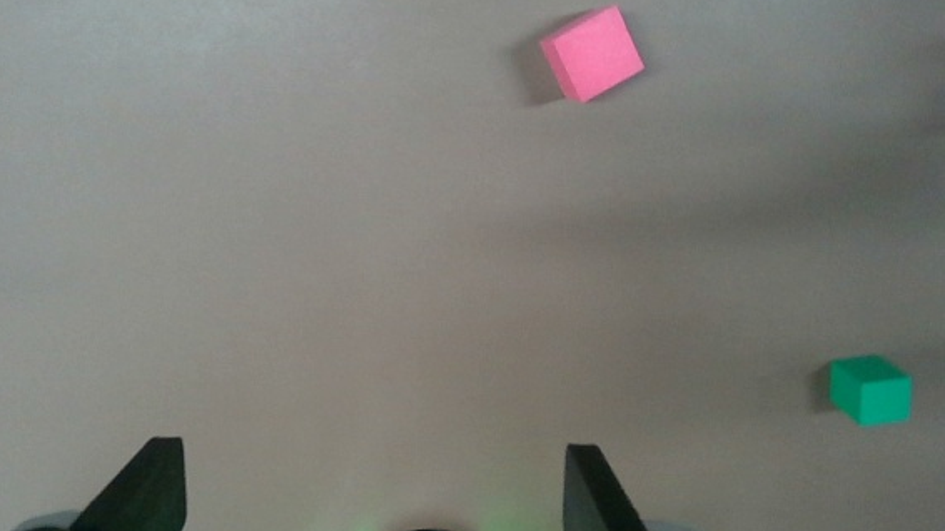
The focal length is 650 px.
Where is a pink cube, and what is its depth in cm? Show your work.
Pixel: (590, 52)
Opposite edges: (575, 20), (609, 87)
Size in the image = √((609 - 575)² + (87 - 20)²) = 75 px
True size ≈ 6.3 cm
Depth = focal length × true size / size in the image = 650 × 6.3 / 75 = 54.6 cm
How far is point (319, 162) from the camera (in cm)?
62.7
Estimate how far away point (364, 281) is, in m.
0.660
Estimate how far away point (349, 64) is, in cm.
60.1
